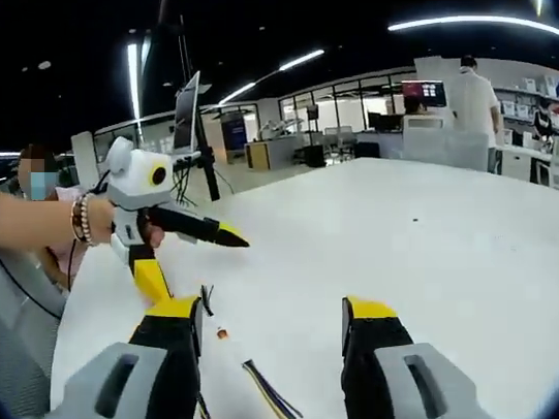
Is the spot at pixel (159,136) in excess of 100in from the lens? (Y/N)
Y

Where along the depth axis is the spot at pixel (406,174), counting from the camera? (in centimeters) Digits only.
63.5

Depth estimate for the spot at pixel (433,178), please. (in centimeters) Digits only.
56.8

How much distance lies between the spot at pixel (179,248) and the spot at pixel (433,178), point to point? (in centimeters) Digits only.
72.8

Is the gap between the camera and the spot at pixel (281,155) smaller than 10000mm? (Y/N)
Y

